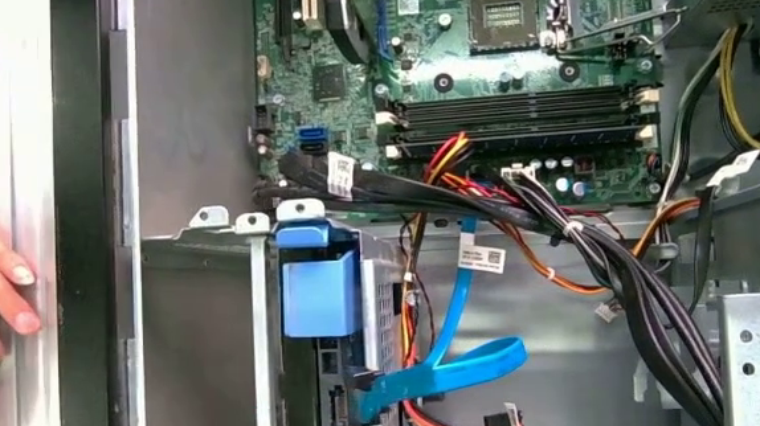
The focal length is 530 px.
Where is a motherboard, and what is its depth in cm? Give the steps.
Pixel: (396, 48)
Opposite edges: (257, 74), (660, 74)
Apparent size = 660 - 257 = 403 px
True size ≈ 24.3 cm
Distance from the camera = focal length · true size / apparent size = 530 · 24.3 / 403 = 32.0 cm
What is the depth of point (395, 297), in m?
0.247
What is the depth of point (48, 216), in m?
0.372
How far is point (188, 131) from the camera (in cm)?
25.7
